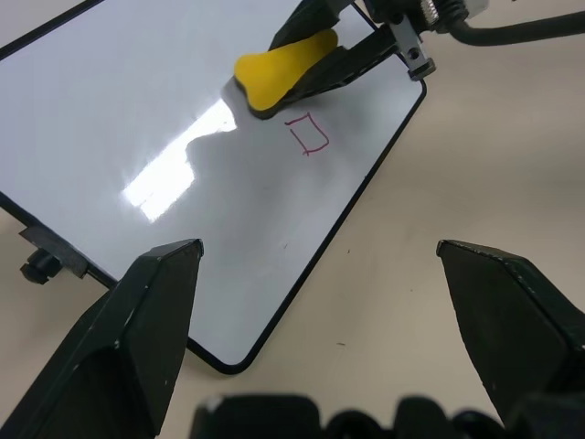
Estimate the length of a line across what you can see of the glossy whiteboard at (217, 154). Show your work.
Actual size ≈ 18.8 cm
Endpoints: (38, 38), (336, 232)
Size in pixels = √((336 - 38)² + (232 - 38)²) = 356 px
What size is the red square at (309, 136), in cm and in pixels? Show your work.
Actual size ≈ 2.5 cm
Endpoints: (299, 117), (318, 150)
Size in pixels = √((318 - 299)² + (150 - 117)²) = 38 px
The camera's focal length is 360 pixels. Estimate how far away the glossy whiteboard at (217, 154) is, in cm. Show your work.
Depth = focal length · actual size / size in pixels = 360 · 18.8 / 356 = 19.0 cm
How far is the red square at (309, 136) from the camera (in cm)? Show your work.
Depth = focal length · actual size / size in pixels = 360 · 2.5 / 38 = 23.7 cm
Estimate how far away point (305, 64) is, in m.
0.204
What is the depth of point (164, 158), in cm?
18.8
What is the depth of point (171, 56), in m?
0.207
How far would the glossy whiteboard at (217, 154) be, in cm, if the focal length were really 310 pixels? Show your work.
Depth = focal length · actual size / size in pixels = 310 · 18.8 / 356 = 16.4 cm
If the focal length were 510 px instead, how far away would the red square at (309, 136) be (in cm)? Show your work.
Depth = focal length · actual size / size in pixels = 510 · 2.5 / 38 = 33.6 cm
